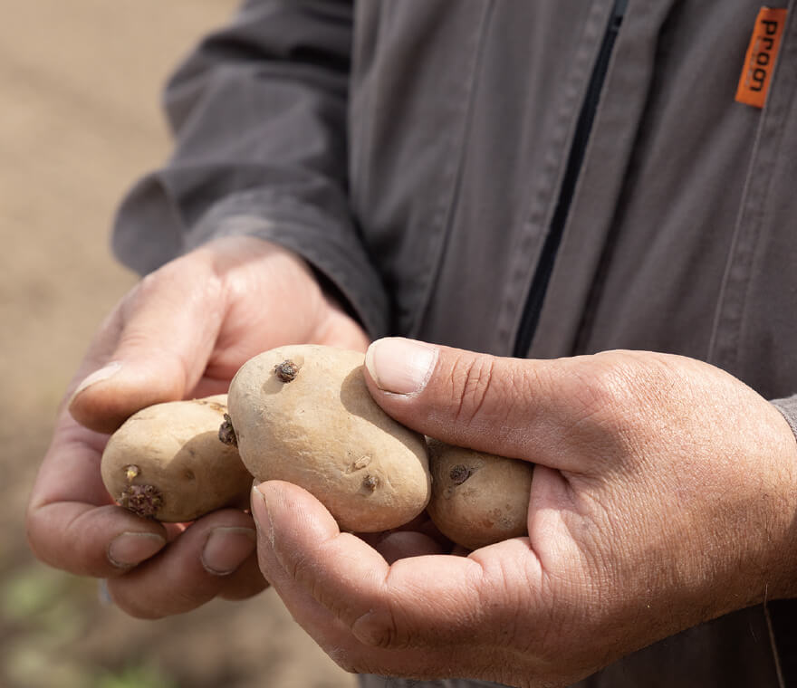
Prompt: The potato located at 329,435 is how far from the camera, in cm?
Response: Roughly 41.8 centimetres

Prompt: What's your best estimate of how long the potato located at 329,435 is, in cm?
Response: Roughly 7.9 centimetres

